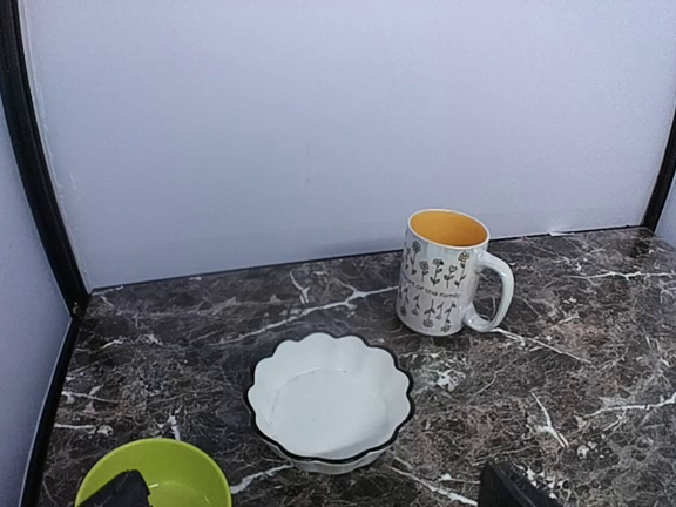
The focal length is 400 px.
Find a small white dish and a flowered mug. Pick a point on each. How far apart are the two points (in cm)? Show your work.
Small white dish: at (329, 399), depth ≈ 35.4 cm
Flowered mug: at (446, 257), depth ≈ 36.6 cm
Difference across the image ≈ 17.1 cm
Depth difference = 36.6 − 35.4 = 1.2 cm
Total distance = √(difference across the image² + depth difference²) = √(17.1² + 1.2²) = 17.1 cm
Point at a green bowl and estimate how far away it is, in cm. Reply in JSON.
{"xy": [190, 493], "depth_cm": 26.9}
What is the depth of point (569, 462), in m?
0.285
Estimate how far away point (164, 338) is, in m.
0.436
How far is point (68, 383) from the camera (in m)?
0.376
